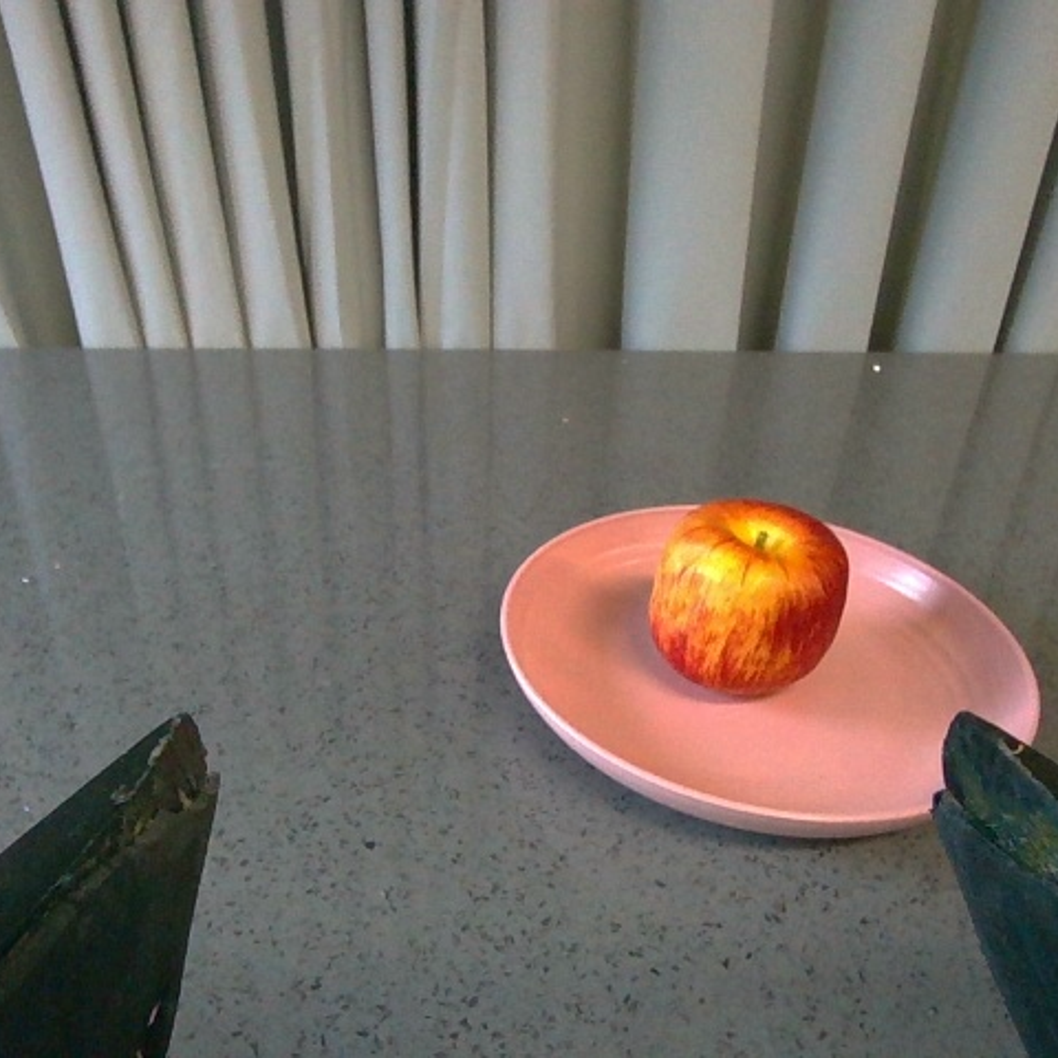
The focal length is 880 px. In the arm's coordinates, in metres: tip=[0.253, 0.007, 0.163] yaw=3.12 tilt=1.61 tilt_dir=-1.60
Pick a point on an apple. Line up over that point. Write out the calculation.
Apple: at (752, 571)
Where the gripper would land: below the picture
Gap right in the picture ≈ 0.087 m
Gap up in the picture ≈ 0.182 m
Picture right, in the arm's axes = (cos(yaw), sin(yaw)) = (cos(3.12), sin(3.12)) = (-1.000, 0.022)
Picture up, in the arm's axes = (-sin(yaw), cos(yaw)) = (-0.022, -1.000)
Move = gap right · picture right + gap up · picture up = 0.087 · (-1.000, 0.022) + 0.182 · (-0.022, -1.000) = (-0.091, -0.180) m
Goal = tip + move = (0.253, 0.007) + (-0.091, -0.180) = (0.162, -0.173) m
Distance to move = √((-0.091)² + (-0.180)²) = 0.202 m
Lined up before moving (within 0.02 m)? 0.202 ≥ 0.02, so no
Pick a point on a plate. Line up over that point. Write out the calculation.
Plate: at (836, 754)
Where the gripper would land: below the picture
Gap right in the picture ≈ 0.121 m
Gap up in the picture ≈ 0.160 m
Picture right, in the arm's axes = (cos(yaw), sin(yaw)) = (cos(3.12), sin(3.12)) = (-1.000, 0.022)
Picture up, in the arm's axes = (-sin(yaw), cos(yaw)) = (-0.022, -1.000)
Move = gap right · picture right + gap up · picture up = 0.121 · (-1.000, 0.022) + 0.160 · (-0.022, -1.000) = (-0.125, -0.157) m
Goal = tip + move = (0.253, 0.007) + (-0.125, -0.157) = (0.128, -0.150) m
Distance to move = √((-0.125)² + (-0.157)²) = 0.201 m
Lined up before moving (within 0.02 m)? 0.201 ≥ 0.02, so no
